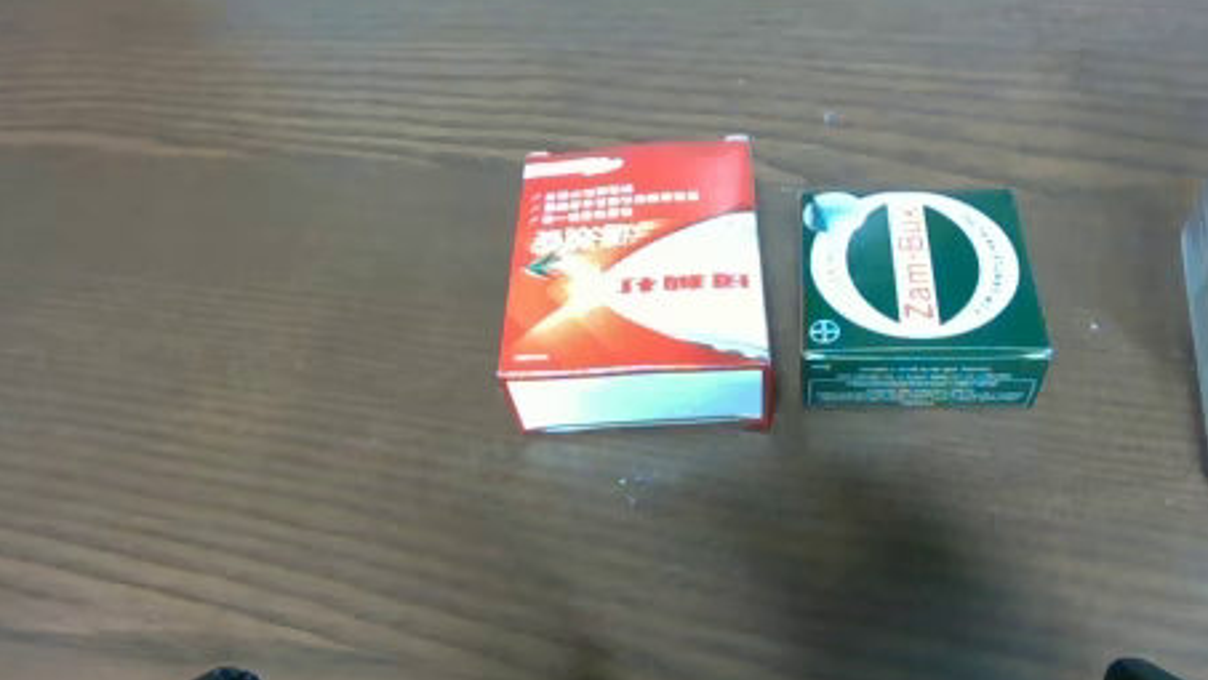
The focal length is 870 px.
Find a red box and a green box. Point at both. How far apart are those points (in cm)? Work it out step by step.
Red box: pixel (638, 348), depth ≈ 22.6 cm
Green box: pixel (924, 318), depth ≈ 22.6 cm
Gap across the image ≈ 7.5 cm
Depth gap = 22.6 − 22.6 = 0.0 cm
Total distance = √(gap across the image² + depth gap²) = √(7.5² + 0.0²) = 7.5 cm
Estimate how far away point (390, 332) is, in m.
0.277
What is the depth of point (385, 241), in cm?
30.2
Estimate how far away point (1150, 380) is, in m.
0.238
